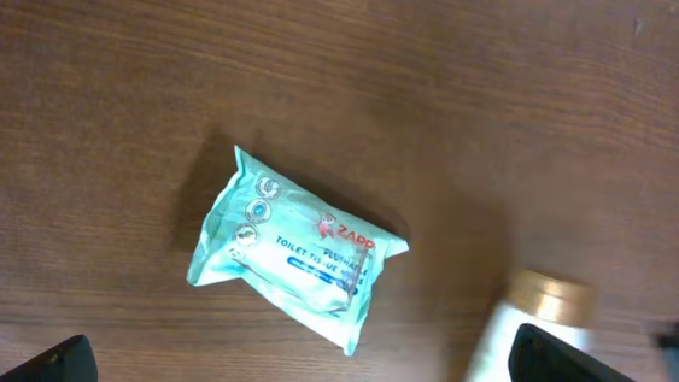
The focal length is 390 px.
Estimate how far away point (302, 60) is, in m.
0.243
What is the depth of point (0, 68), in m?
0.211
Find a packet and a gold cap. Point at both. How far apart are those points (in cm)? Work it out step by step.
Packet: pixel (308, 253), depth ≈ 22.2 cm
Gold cap: pixel (551, 299), depth ≈ 29.5 cm
Offset across the image ≈ 19.2 cm
Depth offset = 29.5 − 22.2 = 7.3 cm
Total distance = √(offset across the image² + depth offset²) = √(19.2² + 7.3²) = 20.5 cm
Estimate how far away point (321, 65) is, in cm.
24.5
